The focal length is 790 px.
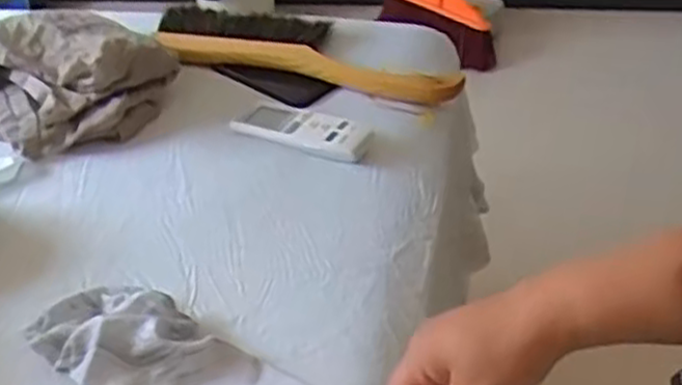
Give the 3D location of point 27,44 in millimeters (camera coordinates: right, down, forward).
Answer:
(-362, -172, 894)

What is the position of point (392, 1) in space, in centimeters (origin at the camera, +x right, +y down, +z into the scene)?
(16.3, -60.3, 249.8)

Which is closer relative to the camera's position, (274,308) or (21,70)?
(274,308)

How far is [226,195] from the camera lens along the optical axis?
2.484 feet

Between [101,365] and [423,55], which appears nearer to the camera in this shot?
[101,365]

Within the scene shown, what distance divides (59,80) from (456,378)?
2.017 ft

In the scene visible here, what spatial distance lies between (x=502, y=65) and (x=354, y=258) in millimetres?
1830

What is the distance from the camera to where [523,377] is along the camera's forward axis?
0.43 metres

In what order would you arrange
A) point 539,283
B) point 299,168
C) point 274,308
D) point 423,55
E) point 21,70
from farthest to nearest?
1. point 423,55
2. point 21,70
3. point 299,168
4. point 274,308
5. point 539,283

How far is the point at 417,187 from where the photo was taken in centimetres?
77.1

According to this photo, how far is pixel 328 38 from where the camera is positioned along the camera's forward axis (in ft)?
3.48

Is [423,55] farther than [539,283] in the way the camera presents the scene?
Yes

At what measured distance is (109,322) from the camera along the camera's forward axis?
0.60 m

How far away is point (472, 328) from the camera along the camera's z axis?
435 millimetres

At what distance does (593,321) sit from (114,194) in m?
0.50

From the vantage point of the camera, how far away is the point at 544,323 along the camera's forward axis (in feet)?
1.38

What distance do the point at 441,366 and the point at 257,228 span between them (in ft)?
1.03

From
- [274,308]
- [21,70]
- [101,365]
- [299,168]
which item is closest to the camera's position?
[101,365]

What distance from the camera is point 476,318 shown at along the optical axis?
43.6cm

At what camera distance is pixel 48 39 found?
0.89m

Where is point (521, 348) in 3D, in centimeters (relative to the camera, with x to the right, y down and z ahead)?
(9.6, 8.3, 42.5)

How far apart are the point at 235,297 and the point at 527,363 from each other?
29.9 centimetres

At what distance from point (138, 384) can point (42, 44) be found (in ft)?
1.59
